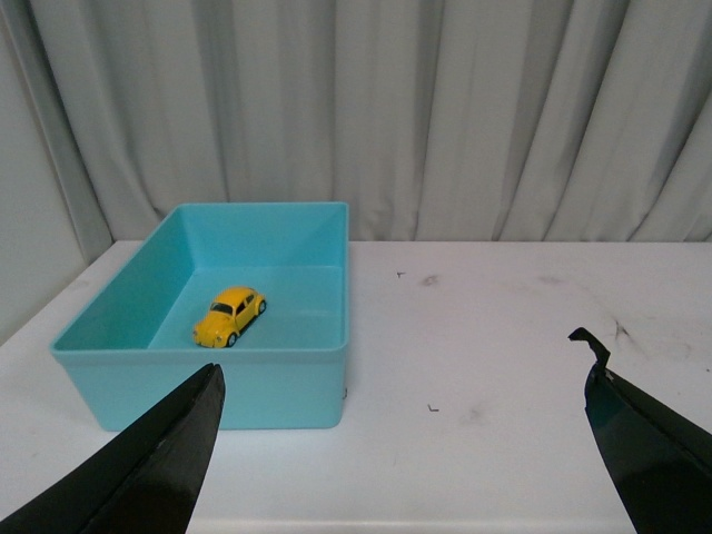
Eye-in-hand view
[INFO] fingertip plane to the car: 13 inches.
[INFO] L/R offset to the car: Left by 6 inches.
